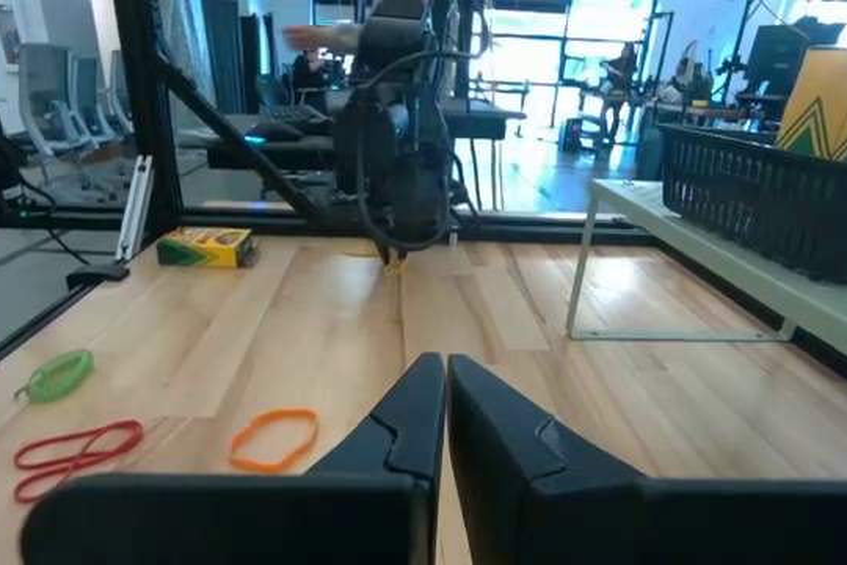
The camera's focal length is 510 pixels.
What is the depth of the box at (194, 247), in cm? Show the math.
Actual span ≈ 11.4 cm
Endpoints: (157, 247), (254, 247)
Span in pixels = 254 - 157 = 97 px
Depth = focal length * actual span / span in pixels = 510 * 11.4 / 97 = 59.9 cm
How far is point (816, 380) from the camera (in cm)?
44.0
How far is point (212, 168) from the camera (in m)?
0.83
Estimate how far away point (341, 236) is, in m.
0.74
